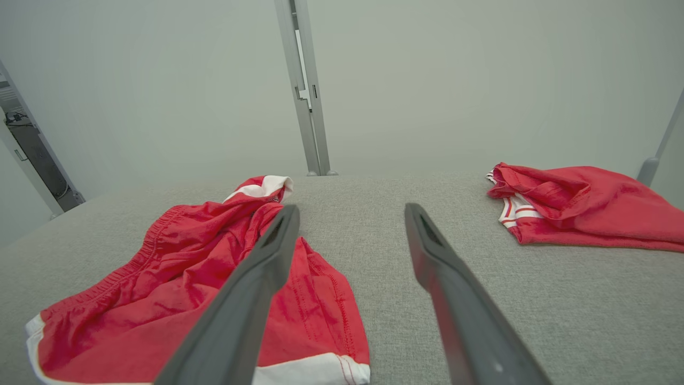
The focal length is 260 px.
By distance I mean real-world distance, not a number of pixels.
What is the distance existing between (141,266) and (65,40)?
945mm

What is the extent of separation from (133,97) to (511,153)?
1157mm

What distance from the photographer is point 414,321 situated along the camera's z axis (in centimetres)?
22.1

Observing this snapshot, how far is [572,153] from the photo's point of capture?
0.722m

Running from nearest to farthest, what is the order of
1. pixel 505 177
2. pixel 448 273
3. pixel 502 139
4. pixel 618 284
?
pixel 448 273
pixel 618 284
pixel 505 177
pixel 502 139

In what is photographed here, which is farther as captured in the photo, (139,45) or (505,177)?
(139,45)

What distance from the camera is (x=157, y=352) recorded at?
204 millimetres

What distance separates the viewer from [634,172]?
28.33 inches

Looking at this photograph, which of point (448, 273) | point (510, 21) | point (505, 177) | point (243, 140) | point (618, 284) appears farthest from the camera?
point (243, 140)

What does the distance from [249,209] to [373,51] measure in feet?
1.830

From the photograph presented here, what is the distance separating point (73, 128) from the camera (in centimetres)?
88.8

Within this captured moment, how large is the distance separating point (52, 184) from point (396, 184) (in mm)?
1325

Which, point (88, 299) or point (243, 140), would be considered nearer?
point (88, 299)

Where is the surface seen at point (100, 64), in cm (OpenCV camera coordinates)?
(-74.1, -38.9, 77.4)

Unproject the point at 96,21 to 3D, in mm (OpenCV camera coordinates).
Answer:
(-708, -491, 717)

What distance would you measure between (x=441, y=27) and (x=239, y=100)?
581 mm

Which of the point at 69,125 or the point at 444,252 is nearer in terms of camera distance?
the point at 444,252

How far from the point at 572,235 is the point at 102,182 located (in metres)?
1.363

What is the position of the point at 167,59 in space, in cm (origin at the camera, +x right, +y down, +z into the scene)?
(-50.6, -38.2, 74.9)

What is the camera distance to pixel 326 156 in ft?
2.732

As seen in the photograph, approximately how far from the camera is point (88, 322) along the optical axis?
234mm

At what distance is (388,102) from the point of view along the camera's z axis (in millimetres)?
726

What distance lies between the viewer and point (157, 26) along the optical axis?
70.9cm
